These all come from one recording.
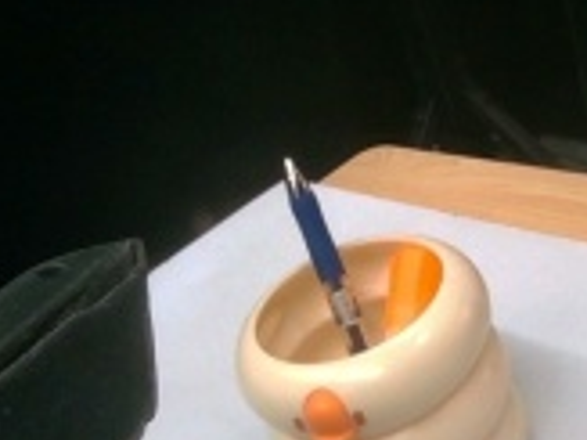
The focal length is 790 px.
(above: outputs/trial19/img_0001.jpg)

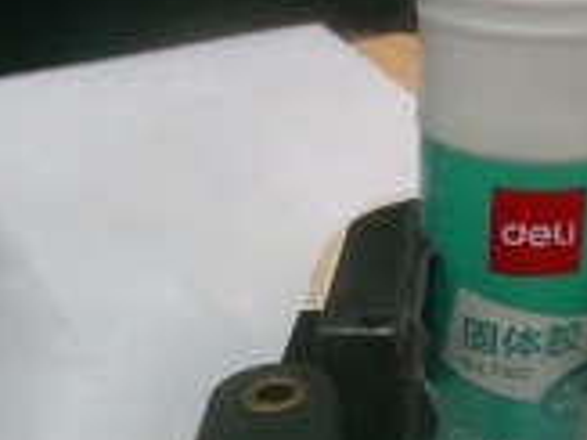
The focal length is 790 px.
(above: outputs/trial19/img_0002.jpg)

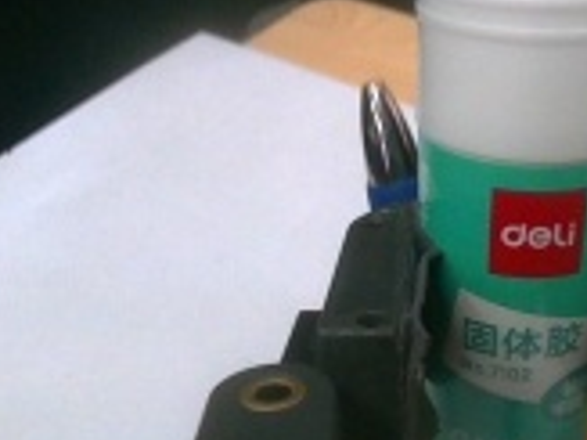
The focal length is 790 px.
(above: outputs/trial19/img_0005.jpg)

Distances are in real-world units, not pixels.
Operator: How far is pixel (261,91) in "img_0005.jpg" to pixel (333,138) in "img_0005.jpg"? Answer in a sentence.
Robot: In the real scene, pixel (261,91) in "img_0005.jpg" and pixel (333,138) in "img_0005.jpg" are separated by 6.0 centimetres, point to point.
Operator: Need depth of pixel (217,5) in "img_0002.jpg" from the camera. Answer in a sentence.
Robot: From the lens, pixel (217,5) in "img_0002.jpg" is about 135.2 centimetres away.
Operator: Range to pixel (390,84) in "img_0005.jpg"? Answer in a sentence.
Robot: By my estimate, pixel (390,84) in "img_0005.jpg" is 41.6 centimetres from the camera.
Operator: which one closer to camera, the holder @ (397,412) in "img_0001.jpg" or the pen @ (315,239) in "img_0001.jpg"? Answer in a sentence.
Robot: In the depth comparison of the holder @ (397,412) in "img_0001.jpg" and the pen @ (315,239) in "img_0001.jpg", the closer one is the holder.
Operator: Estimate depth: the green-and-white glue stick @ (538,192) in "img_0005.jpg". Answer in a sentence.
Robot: In camera coordinates, the green-and-white glue stick @ (538,192) in "img_0005.jpg" has a depth of 7.9 centimetres.
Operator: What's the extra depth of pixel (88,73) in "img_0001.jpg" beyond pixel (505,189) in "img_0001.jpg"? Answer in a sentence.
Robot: Taking pixel (505,189) in "img_0001.jpg" as the reference, pixel (88,73) in "img_0001.jpg" is farther away by 68.6 centimetres.
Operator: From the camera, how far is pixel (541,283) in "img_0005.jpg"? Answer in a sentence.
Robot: The estimated depth of pixel (541,283) in "img_0005.jpg" from the camera is 8.3 centimetres.
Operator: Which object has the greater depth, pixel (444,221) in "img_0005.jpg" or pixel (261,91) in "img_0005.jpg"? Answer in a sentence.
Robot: Comparing pixel (444,221) in "img_0005.jpg" with pixel (261,91) in "img_0005.jpg", the object at greater depth is pixel (261,91) in "img_0005.jpg".
